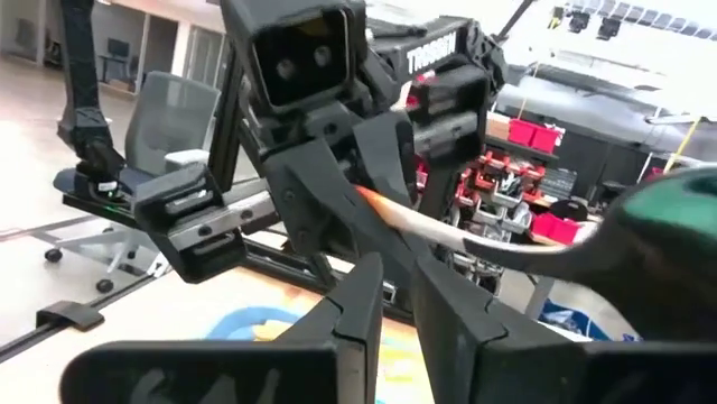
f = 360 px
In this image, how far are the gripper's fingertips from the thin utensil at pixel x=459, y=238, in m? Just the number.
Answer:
0.025
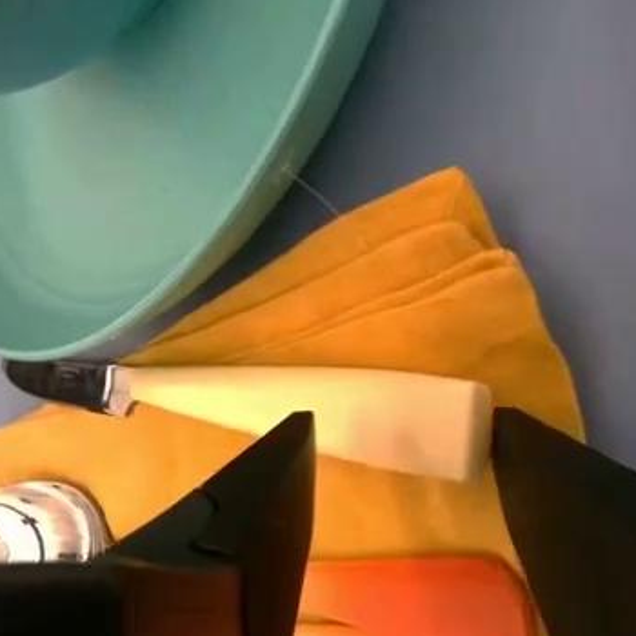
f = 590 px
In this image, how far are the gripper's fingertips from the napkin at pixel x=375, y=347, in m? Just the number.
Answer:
0.020
